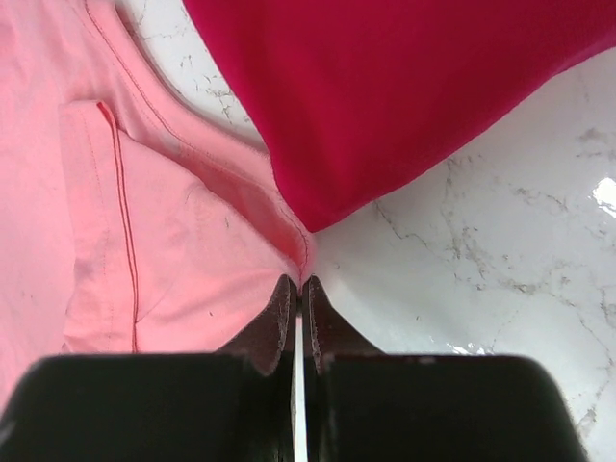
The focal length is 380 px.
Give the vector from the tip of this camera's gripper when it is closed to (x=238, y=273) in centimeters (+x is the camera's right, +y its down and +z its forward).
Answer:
(-3.2, 0.0, 3.8)

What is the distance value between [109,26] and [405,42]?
6.91 inches

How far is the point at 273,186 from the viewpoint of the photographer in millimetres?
171

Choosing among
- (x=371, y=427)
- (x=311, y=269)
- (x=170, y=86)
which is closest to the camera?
(x=371, y=427)

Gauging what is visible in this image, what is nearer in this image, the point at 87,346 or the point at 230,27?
the point at 230,27

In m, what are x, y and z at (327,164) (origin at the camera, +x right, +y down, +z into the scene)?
(0.007, -0.023, 0.126)

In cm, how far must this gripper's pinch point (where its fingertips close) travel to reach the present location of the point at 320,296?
3.1

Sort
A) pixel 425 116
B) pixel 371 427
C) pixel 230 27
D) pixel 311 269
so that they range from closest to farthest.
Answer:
pixel 371 427, pixel 425 116, pixel 230 27, pixel 311 269

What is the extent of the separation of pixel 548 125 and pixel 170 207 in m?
0.174

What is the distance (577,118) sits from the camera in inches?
4.37

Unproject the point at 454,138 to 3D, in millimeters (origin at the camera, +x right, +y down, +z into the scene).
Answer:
(44, -28, 110)

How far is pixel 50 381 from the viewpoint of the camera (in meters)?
0.033

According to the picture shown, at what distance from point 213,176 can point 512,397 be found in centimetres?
17.5

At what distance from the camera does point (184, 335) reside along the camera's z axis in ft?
0.717

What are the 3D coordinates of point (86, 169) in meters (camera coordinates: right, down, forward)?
(-0.138, -0.039, 0.234)

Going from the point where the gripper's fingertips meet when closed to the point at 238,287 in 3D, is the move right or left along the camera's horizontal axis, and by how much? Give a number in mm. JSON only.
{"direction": "left", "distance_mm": 32}

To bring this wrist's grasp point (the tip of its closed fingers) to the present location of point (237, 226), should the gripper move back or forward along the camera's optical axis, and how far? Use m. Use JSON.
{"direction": "forward", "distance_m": 0.032}

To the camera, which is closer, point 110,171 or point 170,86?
point 170,86

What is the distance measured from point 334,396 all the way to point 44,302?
36.5 centimetres

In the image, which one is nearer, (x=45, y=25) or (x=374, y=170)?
(x=374, y=170)

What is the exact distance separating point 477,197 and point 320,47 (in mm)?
73

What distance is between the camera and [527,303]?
12.7 centimetres

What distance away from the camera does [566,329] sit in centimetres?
12.3

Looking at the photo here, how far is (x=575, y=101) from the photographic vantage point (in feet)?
0.363

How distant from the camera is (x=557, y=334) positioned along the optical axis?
4.89 inches

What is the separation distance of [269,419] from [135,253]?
0.201m

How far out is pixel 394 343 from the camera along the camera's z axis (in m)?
0.156
